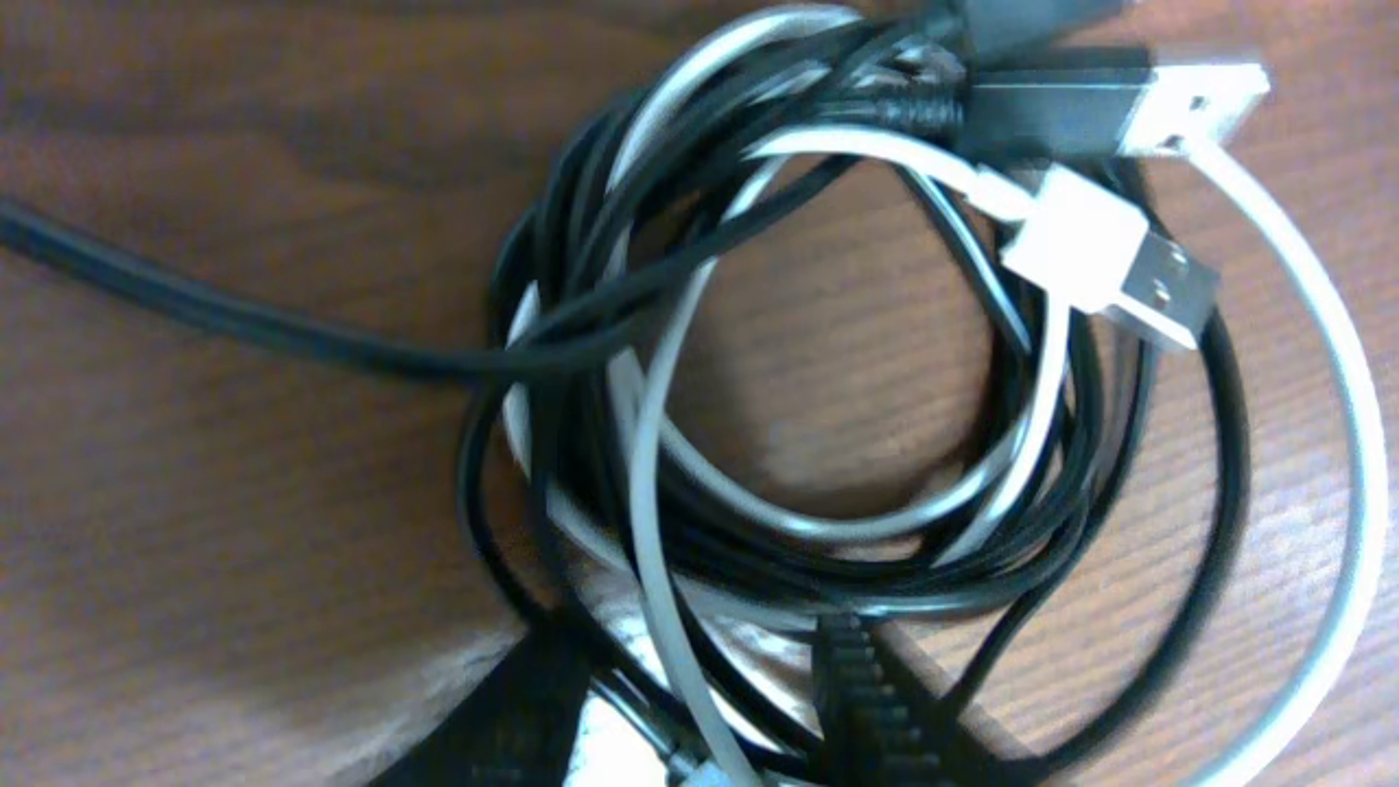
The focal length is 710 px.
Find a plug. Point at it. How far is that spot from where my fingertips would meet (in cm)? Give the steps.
Where the fingertips would meet: at (697, 645), depth ≈ 9.5 cm
Plug: at (1085, 250), depth ≈ 9.1 cm
Ahead = object depth - fingertip depth = 9.1 - 9.5 = -0.4 cm
Right of the fingertips ≈ 5.0 cm
Down from the fingertips ≈ -5.2 cm
Distance = √(ahead² + right² + down²) = √((-0.4)² + 5.0² + (-5.2)²) = 7.2 cm
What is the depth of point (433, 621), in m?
0.101
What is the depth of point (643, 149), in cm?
8.7
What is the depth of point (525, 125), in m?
0.096
